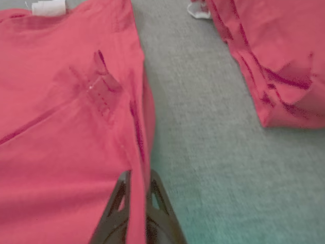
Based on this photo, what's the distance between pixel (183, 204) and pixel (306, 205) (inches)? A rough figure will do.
Around 2 in, point to point.
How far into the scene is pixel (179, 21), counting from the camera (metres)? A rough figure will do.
Looks like 0.21 m.
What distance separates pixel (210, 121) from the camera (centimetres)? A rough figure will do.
The depth is 15 cm.
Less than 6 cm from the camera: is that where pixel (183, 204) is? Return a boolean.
False
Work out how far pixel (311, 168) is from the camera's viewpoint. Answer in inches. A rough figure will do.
Roughly 5 in from the viewpoint.
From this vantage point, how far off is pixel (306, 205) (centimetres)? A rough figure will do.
Looks like 12 cm.
